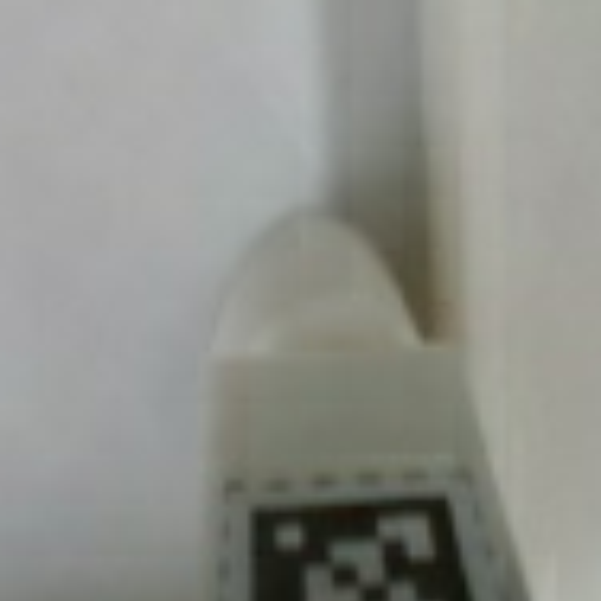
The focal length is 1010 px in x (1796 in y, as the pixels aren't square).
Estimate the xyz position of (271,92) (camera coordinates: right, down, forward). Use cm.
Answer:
(-0.4, -1.7, 15.1)

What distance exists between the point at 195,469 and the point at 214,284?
18mm

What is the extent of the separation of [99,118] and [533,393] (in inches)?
2.61

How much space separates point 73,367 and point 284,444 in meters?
0.070

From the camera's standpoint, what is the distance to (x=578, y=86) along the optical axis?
12.7cm

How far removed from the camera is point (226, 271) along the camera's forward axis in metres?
0.155

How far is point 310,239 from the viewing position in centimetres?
14.9

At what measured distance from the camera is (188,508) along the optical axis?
0.161 metres

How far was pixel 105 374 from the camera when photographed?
0.156m

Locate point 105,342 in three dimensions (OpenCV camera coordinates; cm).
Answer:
(-3.0, 0.4, 15.5)

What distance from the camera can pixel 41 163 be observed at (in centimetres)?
15.0

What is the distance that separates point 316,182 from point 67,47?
3.8cm

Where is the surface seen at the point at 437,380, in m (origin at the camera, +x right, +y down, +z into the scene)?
(0.014, 0.005, 0.101)

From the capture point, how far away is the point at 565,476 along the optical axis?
0.447 feet

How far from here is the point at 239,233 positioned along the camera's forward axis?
0.506ft

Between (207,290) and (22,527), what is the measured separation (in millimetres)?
37

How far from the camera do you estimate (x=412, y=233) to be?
0.156m
